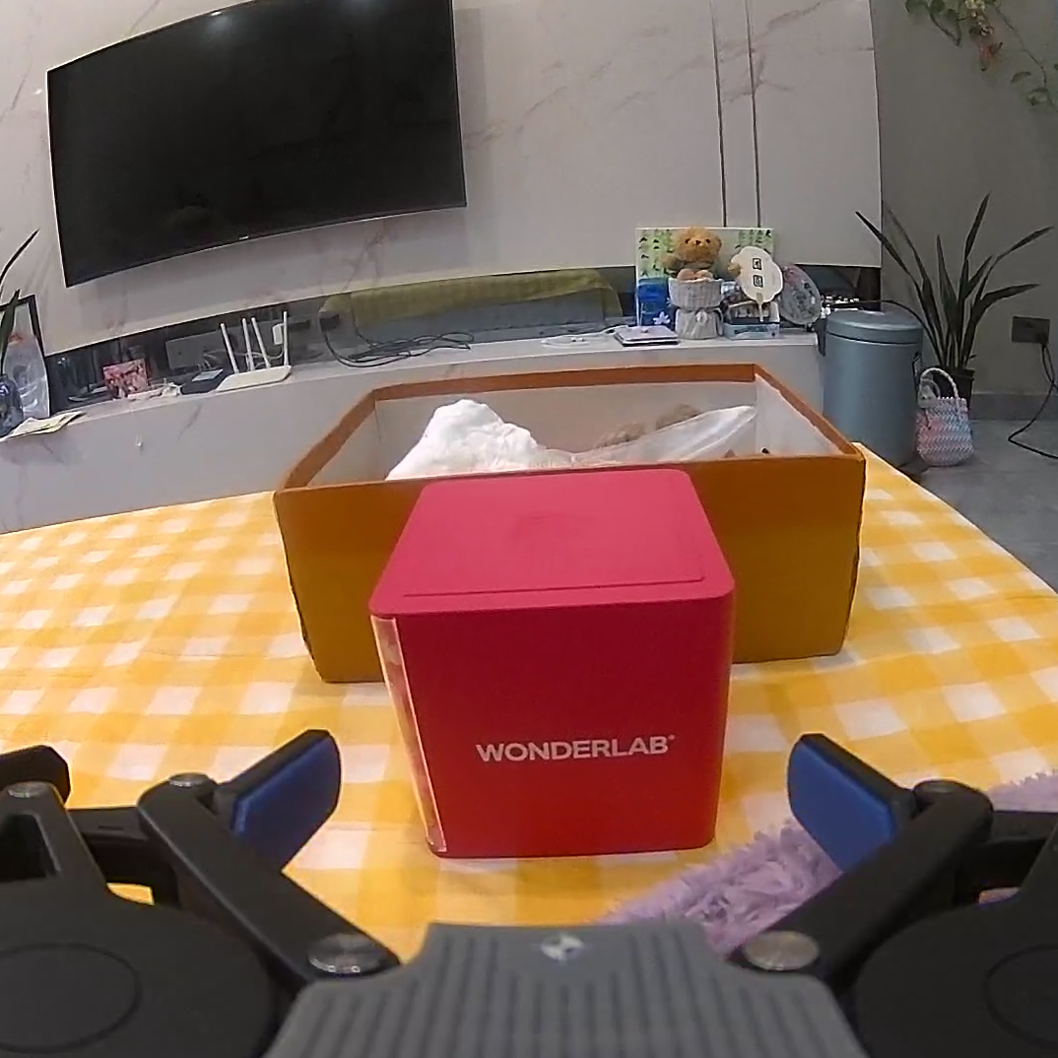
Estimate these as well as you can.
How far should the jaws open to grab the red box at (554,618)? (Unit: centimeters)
~11.3 cm
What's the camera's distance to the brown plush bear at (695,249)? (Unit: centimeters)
~180.6 cm
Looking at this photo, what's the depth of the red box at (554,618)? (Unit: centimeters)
~22.4 cm
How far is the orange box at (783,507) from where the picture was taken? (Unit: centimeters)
~34.2 cm
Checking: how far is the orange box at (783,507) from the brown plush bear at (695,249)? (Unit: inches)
~66.2 in
